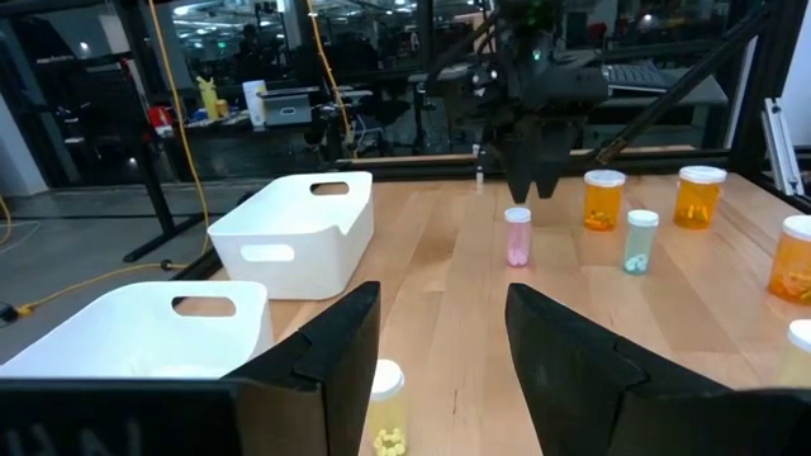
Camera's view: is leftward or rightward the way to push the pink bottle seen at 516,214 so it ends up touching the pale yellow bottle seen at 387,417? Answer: leftward
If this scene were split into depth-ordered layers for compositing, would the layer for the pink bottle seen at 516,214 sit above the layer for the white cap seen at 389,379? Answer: no
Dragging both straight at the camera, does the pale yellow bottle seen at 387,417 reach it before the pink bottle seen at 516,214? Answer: yes
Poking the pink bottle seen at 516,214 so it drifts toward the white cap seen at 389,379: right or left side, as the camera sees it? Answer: right
